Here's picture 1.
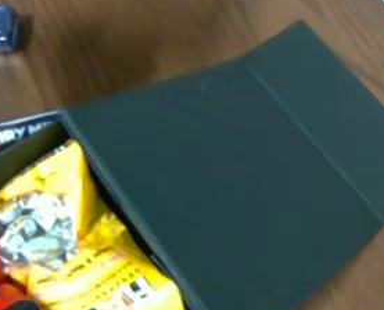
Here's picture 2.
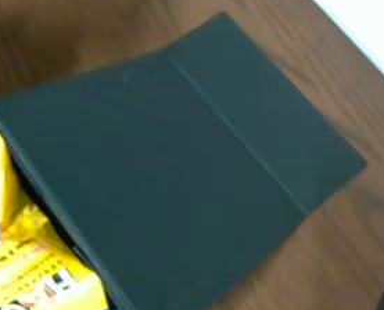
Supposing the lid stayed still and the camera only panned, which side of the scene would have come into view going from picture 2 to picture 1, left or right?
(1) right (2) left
2
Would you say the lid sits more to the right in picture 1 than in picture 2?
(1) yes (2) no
1
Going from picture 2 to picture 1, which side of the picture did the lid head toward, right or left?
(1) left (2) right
2
